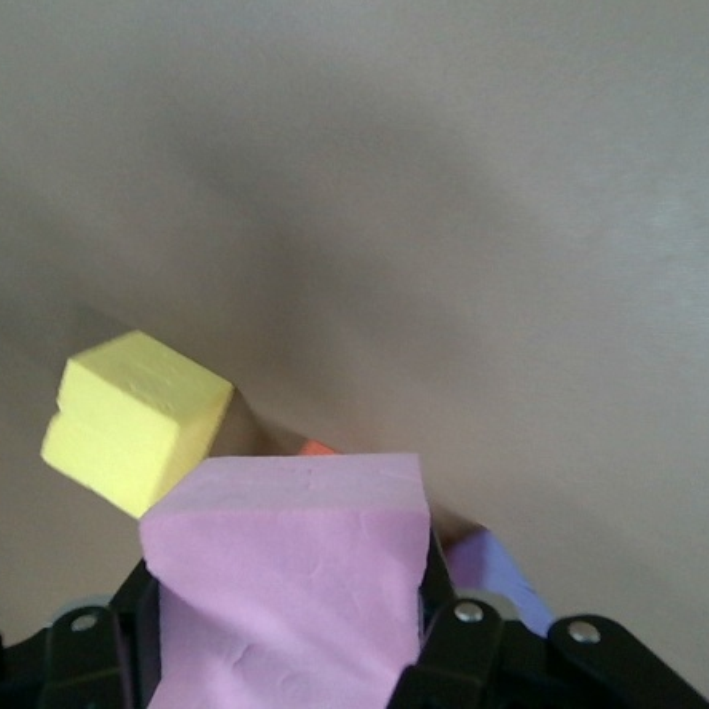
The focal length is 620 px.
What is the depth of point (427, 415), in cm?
30.9
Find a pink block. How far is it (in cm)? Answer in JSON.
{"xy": [286, 558], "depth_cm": 12.8}
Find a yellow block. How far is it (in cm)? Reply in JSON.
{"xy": [136, 422], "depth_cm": 28.5}
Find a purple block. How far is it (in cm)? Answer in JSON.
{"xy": [481, 564], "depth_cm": 28.8}
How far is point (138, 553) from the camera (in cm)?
37.7
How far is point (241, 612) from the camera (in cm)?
13.1
